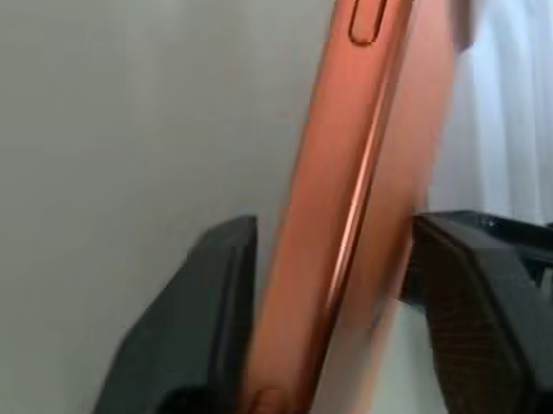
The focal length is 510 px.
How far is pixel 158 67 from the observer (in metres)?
0.118

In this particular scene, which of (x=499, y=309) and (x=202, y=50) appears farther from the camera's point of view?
(x=202, y=50)

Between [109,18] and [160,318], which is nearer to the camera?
[160,318]

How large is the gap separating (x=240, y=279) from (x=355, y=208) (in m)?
0.021

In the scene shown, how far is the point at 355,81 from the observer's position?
75mm

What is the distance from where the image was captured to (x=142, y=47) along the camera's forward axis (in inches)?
4.57

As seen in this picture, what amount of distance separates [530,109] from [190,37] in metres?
0.211

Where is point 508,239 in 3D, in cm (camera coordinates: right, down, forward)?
(6.5, 0.9, 13.8)

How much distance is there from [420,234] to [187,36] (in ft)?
0.243

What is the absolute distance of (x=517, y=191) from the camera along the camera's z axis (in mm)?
245

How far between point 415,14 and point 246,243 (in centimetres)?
4.8

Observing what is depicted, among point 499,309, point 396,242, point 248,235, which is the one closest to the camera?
point 499,309

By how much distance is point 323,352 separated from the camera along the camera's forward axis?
73 millimetres

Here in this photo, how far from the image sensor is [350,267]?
0.077 meters

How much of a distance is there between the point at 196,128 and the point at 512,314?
85 mm

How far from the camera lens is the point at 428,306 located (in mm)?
103

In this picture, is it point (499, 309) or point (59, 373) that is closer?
point (499, 309)

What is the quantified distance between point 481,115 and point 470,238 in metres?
0.158

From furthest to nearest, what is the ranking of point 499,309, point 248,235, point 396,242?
point 396,242, point 248,235, point 499,309

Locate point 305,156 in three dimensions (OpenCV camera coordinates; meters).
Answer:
(0.004, -0.008, 0.077)

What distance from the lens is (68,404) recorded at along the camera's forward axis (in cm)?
9.7

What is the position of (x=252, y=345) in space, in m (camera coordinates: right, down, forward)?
(-0.003, 0.020, 0.073)

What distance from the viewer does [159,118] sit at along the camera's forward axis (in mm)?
117
